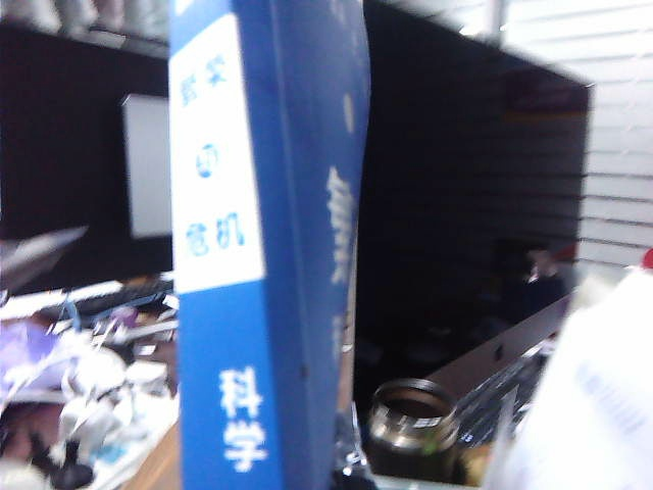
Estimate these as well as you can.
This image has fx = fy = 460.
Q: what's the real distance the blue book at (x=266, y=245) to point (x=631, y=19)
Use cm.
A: 134.1 centimeters
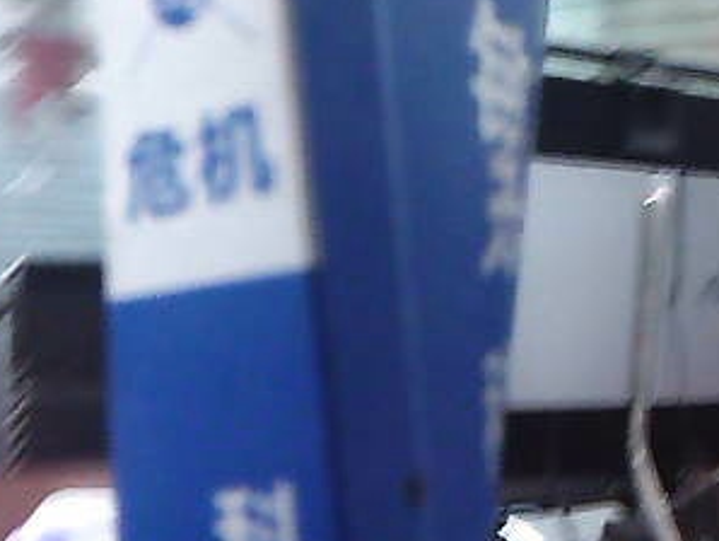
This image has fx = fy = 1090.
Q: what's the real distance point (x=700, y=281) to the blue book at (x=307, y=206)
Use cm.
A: 108.5 centimeters
